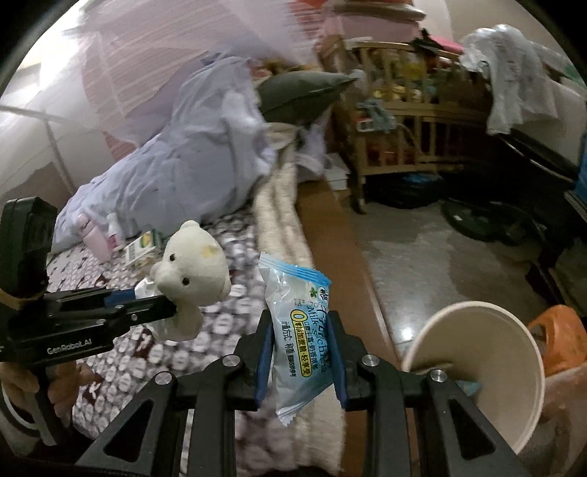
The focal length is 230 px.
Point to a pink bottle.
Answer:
(94, 239)

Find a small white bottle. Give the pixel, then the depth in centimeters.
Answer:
[114,232], 48.2 centimeters

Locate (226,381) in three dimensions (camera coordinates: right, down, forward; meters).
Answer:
(-0.023, 0.041, 0.066)

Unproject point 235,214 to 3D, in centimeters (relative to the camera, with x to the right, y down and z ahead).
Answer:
(-11.1, -8.6, 40.8)

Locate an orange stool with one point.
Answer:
(562,334)

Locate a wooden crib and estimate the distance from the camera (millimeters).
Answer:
[411, 122], 751 millimeters

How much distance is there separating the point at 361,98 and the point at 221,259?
2.909 feet

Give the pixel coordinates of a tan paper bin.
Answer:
[488,353]

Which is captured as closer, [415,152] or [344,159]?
[415,152]

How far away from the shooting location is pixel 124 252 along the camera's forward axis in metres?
0.502

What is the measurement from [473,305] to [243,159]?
1.348 feet

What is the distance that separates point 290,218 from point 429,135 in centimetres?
93.1

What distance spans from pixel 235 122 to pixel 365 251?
2.375 feet

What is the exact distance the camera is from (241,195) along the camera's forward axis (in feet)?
1.167

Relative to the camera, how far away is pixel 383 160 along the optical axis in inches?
35.19

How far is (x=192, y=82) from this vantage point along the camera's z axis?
315 millimetres

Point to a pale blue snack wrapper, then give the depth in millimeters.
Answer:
[298, 331], 101 millimeters

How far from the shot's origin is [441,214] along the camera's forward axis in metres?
0.950

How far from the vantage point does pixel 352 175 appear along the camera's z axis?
3.322 feet

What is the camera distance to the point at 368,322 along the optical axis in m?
0.211

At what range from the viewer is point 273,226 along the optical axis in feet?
0.939

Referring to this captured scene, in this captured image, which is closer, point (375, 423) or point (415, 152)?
point (375, 423)

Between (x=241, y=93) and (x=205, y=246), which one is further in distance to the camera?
(x=241, y=93)
